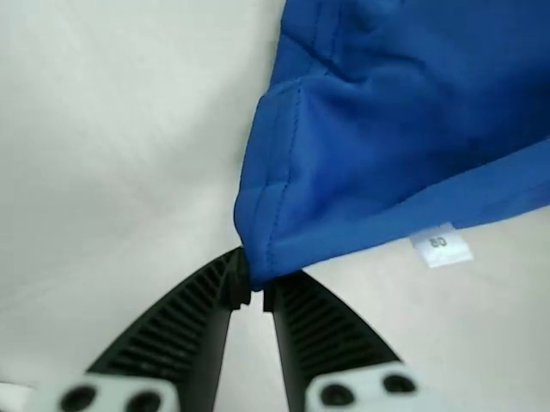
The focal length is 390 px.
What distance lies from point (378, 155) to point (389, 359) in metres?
0.097

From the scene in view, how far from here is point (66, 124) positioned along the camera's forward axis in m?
0.167

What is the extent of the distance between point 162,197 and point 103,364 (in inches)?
4.05

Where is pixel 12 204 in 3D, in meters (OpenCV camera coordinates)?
(-0.122, 0.000, 0.182)

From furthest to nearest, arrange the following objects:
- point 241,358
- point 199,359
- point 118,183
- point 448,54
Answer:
point 241,358 → point 118,183 → point 448,54 → point 199,359

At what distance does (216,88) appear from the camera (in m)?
0.159

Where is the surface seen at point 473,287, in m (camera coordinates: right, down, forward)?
(0.095, 0.039, 0.185)

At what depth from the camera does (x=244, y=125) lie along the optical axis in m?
0.163

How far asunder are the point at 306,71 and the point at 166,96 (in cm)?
5.8

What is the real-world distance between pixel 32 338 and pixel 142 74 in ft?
0.512

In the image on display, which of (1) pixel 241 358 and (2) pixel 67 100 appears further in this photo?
(1) pixel 241 358

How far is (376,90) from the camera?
0.152m

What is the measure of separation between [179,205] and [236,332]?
0.074 m

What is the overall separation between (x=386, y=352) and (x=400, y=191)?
0.307 feet

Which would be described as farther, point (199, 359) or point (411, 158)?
point (411, 158)

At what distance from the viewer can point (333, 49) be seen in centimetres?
14.8

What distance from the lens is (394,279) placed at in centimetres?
18.5

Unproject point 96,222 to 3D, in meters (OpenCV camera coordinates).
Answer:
(-0.083, 0.008, 0.183)

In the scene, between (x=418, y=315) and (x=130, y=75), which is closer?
(x=130, y=75)

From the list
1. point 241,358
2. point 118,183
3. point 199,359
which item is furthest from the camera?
point 241,358

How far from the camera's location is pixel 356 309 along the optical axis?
0.632 feet

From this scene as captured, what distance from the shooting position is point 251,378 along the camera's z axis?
0.692 ft

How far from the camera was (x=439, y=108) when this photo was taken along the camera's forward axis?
154mm
